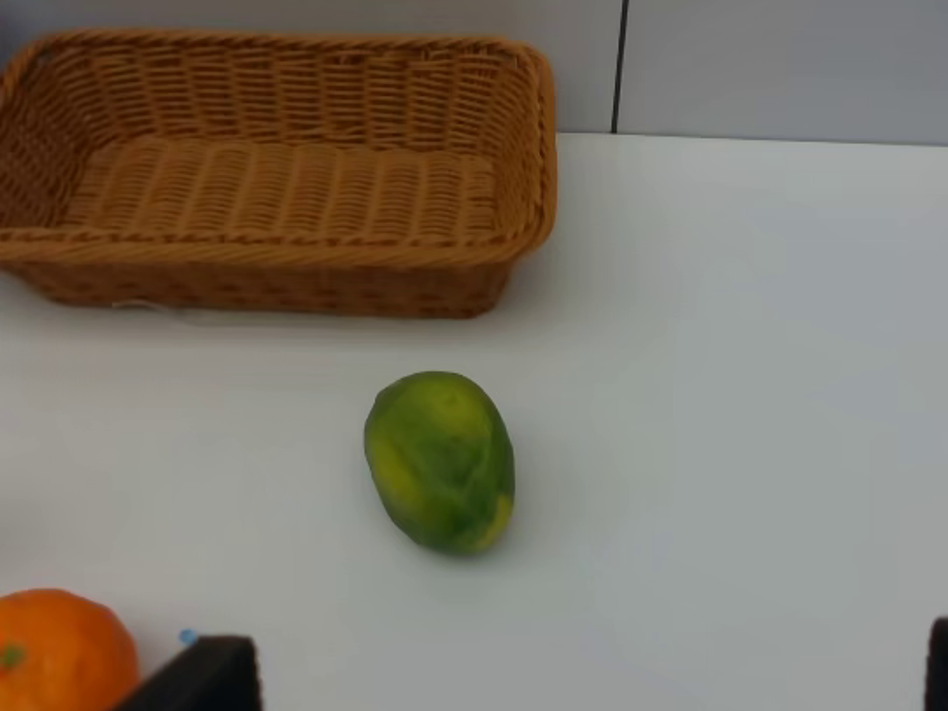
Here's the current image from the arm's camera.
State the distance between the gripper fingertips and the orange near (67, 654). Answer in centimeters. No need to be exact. roughly 30 cm
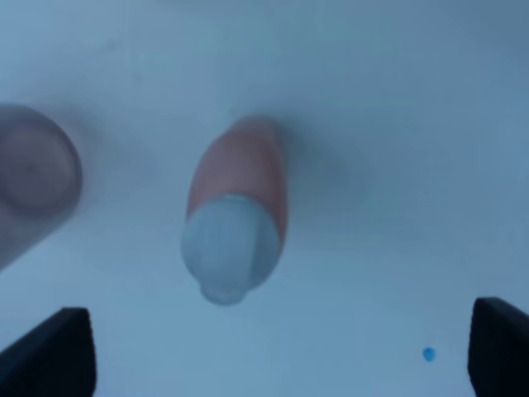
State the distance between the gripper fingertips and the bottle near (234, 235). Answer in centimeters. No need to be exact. roughly 3 cm
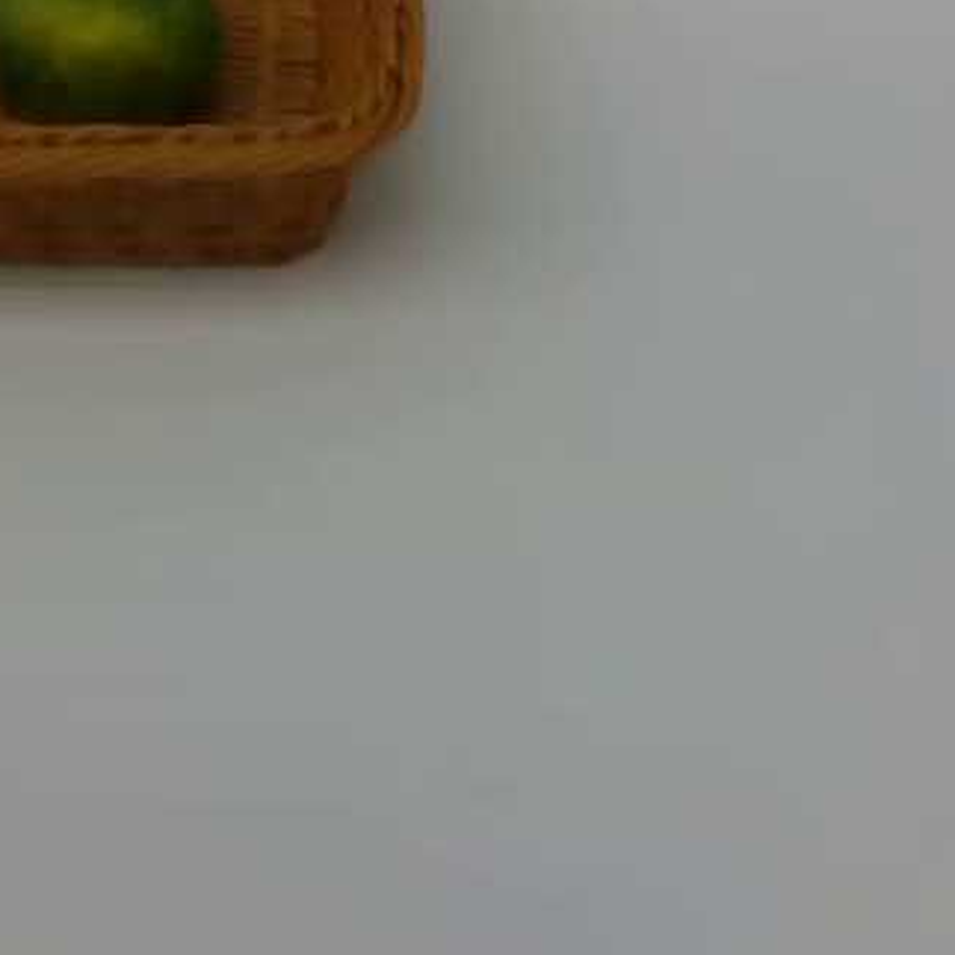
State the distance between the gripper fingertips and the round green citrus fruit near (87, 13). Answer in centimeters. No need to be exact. roughly 44 cm
